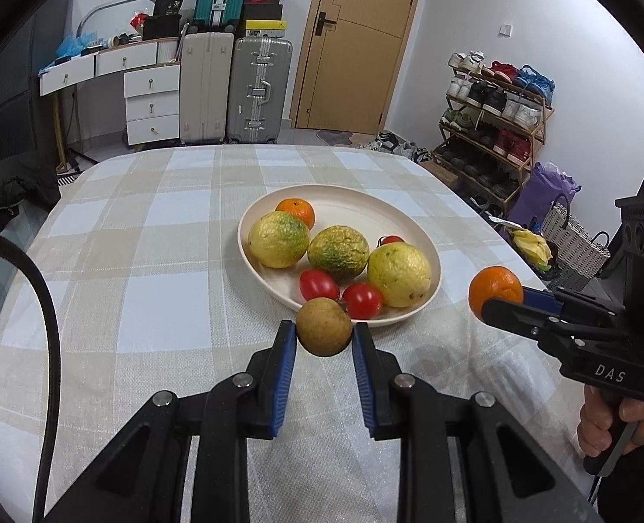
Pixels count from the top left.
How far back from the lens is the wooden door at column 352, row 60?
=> 209.9cm.
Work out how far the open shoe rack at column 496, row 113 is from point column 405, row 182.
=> 144.5cm.
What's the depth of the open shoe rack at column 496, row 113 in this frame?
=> 127.1cm.
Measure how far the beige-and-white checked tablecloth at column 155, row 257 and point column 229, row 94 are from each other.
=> 190.6cm.
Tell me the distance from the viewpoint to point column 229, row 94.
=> 162.3cm.
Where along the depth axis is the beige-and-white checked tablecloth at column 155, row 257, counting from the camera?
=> 26.1cm.
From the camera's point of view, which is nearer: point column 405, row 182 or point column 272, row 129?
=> Point column 405, row 182.
